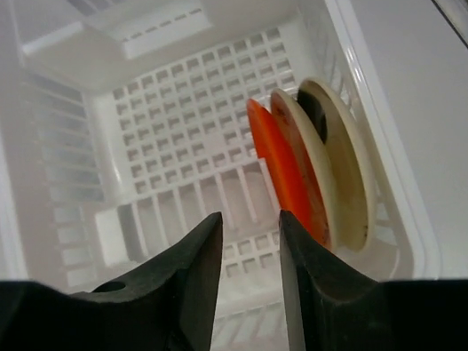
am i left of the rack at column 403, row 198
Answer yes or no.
yes

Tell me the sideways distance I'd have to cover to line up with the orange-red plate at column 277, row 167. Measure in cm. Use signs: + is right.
+1.5

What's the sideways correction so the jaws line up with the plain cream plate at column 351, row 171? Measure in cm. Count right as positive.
+6.4

